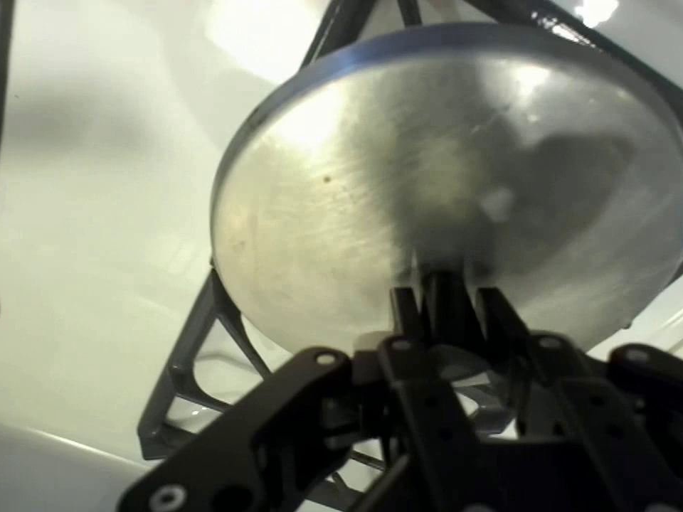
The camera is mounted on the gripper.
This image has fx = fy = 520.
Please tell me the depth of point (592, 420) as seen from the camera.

Depth: 91 millimeters.

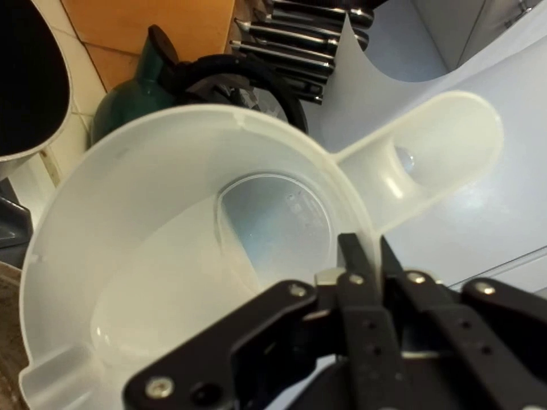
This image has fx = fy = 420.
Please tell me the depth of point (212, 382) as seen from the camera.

Depth: 87 millimeters.

